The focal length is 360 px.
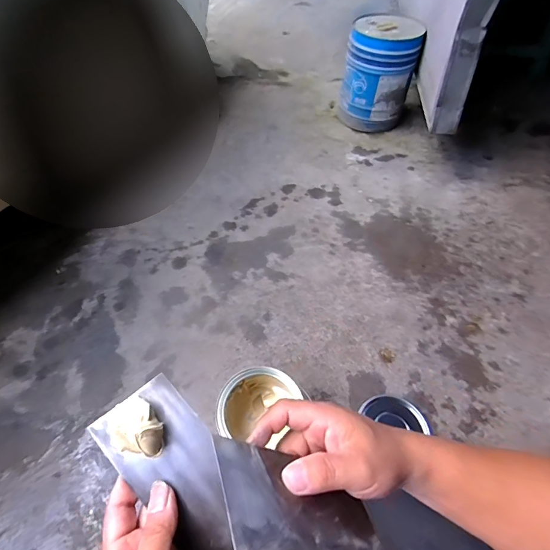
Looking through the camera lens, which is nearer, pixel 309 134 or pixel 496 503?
pixel 496 503

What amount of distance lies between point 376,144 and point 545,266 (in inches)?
28.98

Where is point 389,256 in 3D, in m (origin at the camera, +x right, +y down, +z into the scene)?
(0.339, -0.058, 1.072)

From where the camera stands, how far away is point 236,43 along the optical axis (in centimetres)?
201.8

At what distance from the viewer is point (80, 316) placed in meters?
0.961

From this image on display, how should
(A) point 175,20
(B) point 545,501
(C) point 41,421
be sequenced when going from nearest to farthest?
1. (B) point 545,501
2. (C) point 41,421
3. (A) point 175,20

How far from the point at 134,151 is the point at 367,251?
96.3 cm

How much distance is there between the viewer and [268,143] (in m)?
1.439

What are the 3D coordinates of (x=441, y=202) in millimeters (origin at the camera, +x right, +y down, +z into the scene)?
(576, -255, 1242)

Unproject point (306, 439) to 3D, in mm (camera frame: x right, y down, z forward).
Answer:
(25, 136, 307)

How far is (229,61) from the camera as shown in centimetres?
194.2

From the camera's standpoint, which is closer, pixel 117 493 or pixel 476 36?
pixel 117 493

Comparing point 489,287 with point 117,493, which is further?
point 489,287

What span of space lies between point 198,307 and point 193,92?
3.044 feet

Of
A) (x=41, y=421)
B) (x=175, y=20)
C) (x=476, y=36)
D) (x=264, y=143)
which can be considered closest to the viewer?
(x=41, y=421)

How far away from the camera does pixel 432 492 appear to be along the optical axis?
1.038 ft

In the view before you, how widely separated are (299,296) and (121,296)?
49.8cm

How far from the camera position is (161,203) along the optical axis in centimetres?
157.3

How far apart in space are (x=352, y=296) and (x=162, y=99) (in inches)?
40.43

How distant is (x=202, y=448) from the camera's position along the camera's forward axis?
0.270 meters

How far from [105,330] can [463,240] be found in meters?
1.083

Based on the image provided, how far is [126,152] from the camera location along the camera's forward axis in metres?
1.318

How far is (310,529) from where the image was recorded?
25.5 centimetres
